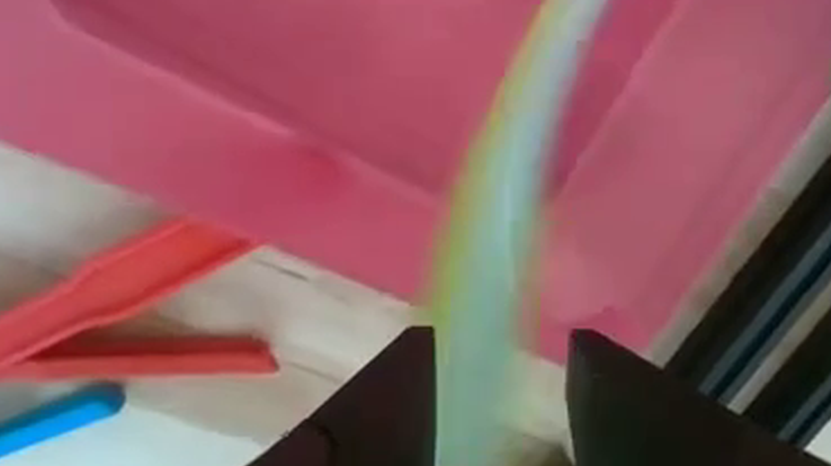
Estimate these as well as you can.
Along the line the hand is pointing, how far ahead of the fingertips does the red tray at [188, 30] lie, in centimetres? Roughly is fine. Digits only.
11
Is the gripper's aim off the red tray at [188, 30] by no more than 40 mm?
No
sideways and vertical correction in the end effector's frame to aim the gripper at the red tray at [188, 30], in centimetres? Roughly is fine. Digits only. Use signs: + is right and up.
-8, 4
